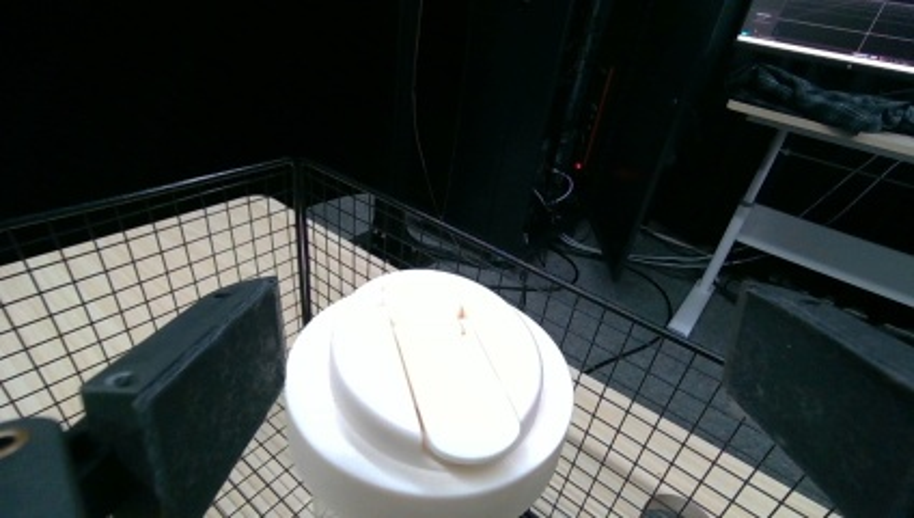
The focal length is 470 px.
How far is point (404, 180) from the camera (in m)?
1.586
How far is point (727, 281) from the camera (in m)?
1.880
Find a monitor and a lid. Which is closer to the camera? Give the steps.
Monitor: pixel (848, 31), depth ~ 129.4 cm
Lid: pixel (436, 370), depth ~ 12.6 cm
Compare the depths: 12.6 < 129.4
Closer: lid
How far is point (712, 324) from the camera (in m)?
1.623
